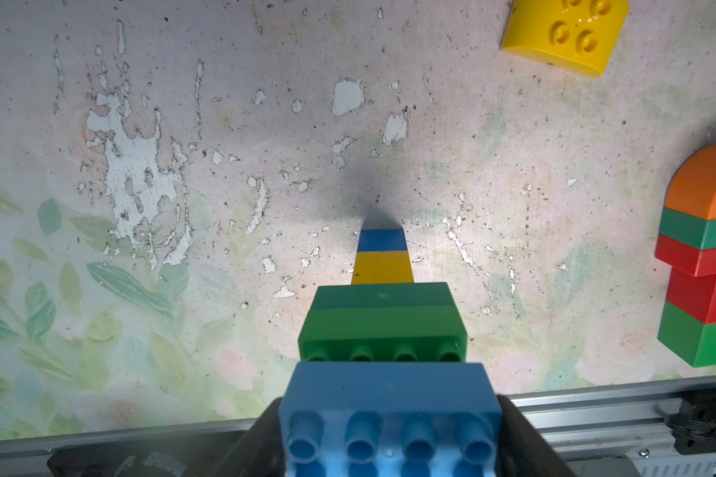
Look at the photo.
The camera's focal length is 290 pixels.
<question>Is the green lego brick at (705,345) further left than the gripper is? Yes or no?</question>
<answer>No</answer>
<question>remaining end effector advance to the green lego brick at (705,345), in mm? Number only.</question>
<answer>95</answer>
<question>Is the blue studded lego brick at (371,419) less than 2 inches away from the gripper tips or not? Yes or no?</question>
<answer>Yes</answer>
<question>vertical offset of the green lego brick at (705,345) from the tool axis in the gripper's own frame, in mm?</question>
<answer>down by 77</answer>
